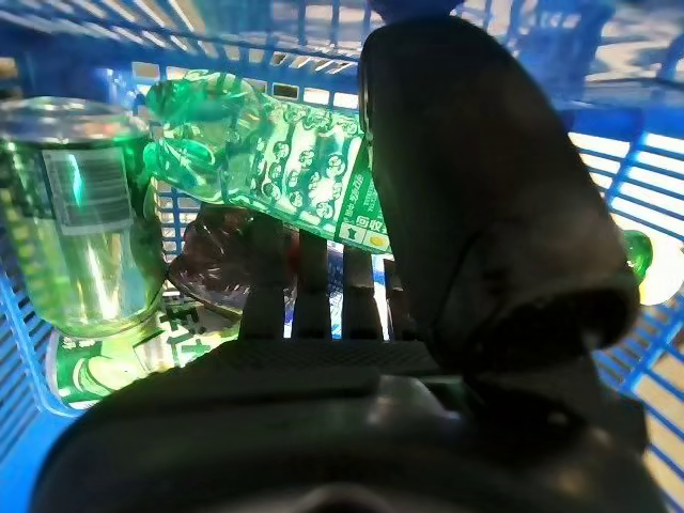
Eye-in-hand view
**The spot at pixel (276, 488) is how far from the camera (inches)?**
I'd say 1.6 in.

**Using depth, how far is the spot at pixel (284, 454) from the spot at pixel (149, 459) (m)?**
Roughly 0.019 m in a straight line.

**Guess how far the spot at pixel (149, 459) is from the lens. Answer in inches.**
Close to 1.7 in.

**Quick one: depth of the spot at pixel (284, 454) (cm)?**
Looks like 4.4 cm.

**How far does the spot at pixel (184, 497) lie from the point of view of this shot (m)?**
It's roughly 0.041 m from the lens.

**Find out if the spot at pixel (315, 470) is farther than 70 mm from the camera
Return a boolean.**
false

